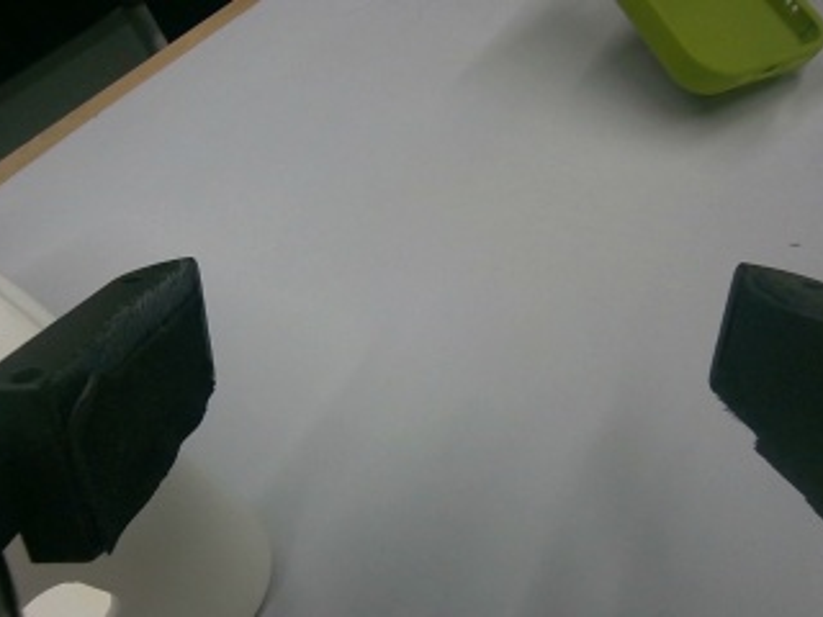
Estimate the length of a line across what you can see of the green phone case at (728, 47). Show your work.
Physical span ≈ 7.3 cm
Opposite edges: (651, 47), (821, 47)
Span in the image = 821 - 651 = 170 px
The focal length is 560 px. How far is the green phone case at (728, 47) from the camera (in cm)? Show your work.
Depth = focal length · physical span / span in the image = 560 · 7.3 / 170 = 24.0 cm
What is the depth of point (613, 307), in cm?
19.2
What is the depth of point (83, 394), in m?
0.063
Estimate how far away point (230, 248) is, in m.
0.266
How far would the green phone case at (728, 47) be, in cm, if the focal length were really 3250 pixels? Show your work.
Depth = focal length · physical span / span in the image = 3250 · 7.3 / 170 = 139.6 cm
